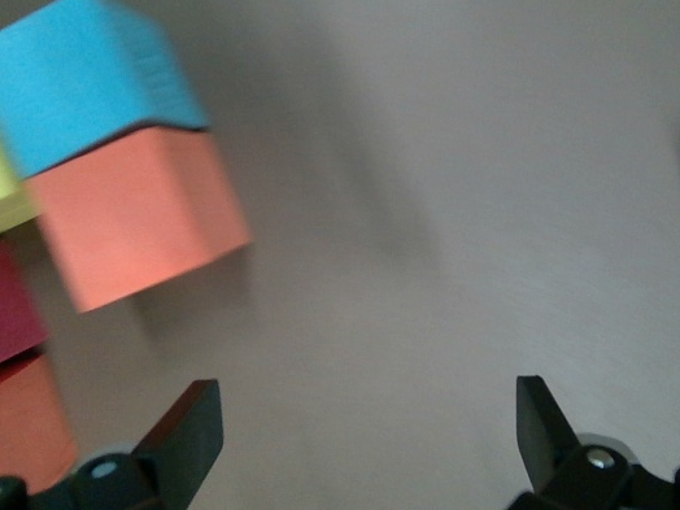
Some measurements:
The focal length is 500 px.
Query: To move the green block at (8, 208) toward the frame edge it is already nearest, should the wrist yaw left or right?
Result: Right.
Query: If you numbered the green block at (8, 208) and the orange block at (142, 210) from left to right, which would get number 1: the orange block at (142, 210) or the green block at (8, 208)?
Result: The green block.
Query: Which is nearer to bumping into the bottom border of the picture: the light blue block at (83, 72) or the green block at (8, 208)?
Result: The green block.
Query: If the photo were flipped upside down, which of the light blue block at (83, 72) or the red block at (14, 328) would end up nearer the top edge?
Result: The red block.
